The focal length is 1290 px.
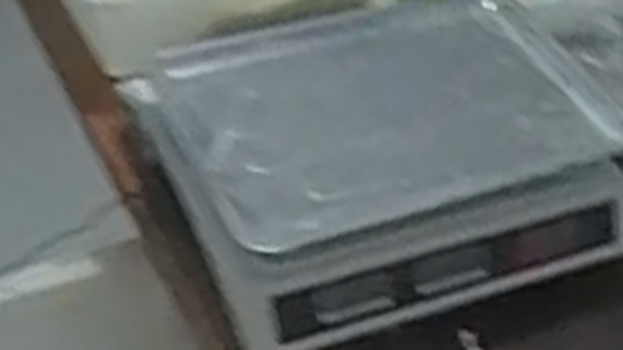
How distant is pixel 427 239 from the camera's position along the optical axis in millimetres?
950

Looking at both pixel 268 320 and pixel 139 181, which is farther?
pixel 139 181

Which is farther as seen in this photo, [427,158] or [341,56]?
[341,56]

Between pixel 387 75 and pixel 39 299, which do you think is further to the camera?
pixel 39 299

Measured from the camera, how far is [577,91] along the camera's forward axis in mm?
1060

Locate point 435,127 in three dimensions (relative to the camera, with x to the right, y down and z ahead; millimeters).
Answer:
(99, -38, 1027)

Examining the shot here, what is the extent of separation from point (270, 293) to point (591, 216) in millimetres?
270

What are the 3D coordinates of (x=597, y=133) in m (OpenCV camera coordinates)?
(0.229, -0.033, 1.025)

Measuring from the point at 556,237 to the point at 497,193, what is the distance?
0.079 m

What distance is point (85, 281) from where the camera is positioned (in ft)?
4.136

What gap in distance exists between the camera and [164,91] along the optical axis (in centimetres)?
105.4

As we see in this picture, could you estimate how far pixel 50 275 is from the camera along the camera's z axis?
48.48 inches

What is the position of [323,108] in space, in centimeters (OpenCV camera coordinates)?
(1.0, -5.4, 104.5)

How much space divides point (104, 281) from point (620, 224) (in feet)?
1.684

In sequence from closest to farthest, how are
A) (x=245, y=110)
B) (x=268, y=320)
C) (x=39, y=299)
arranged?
(x=268, y=320) → (x=245, y=110) → (x=39, y=299)

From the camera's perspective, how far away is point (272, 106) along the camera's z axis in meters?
1.040

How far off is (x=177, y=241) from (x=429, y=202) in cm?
24.5

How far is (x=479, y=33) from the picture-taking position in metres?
1.113

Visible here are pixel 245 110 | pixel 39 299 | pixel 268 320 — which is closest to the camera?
pixel 268 320

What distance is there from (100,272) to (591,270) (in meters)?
0.488

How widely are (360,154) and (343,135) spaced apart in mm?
28

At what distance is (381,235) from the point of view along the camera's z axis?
937 mm

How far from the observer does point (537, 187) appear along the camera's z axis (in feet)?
3.207
